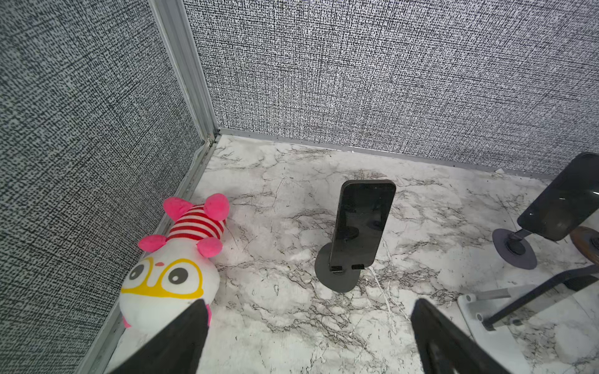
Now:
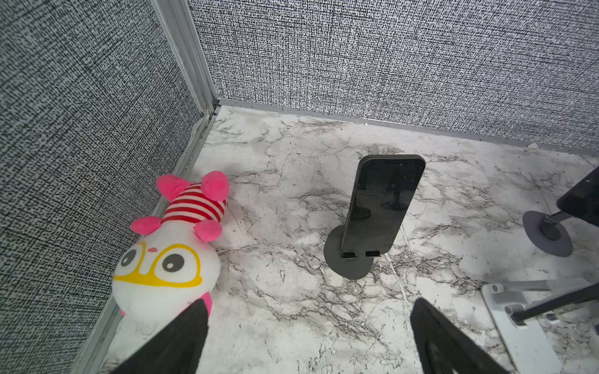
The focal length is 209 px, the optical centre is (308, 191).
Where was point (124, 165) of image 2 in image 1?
[132, 189]
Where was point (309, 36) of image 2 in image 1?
[301, 79]
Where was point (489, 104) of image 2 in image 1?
[458, 136]
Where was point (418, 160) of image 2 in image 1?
[390, 184]
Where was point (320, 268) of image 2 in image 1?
[311, 283]
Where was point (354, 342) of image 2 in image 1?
[343, 351]
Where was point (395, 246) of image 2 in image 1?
[379, 261]
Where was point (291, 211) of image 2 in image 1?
[284, 230]
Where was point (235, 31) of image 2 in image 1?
[237, 73]
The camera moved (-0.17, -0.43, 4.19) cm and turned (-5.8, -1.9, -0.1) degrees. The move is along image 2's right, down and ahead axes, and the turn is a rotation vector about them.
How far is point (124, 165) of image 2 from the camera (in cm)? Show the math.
In image 1: (132, 189)
Lens distortion: small
Corrected for the turn = (132, 189) rotated by (5.8, 1.9, 0.1) degrees = (143, 168)
Shift in x = 143 - 124 = 19 px
Pixels from centre = 143 - 308 = -165 px
Depth = (focal length * move right - pixels from centre * move ahead) / shift = (209 * (-0.17) - (-165) * 4.19) / 19 = (-35.53 - (-691.35)) / 19 = 655.82 / 19 = 34.5 cm
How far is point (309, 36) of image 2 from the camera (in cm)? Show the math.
In image 1: (301, 79)
Lens distortion: small, but non-square pixels can throw off triangulation
Estimated depth: about 41.6 cm
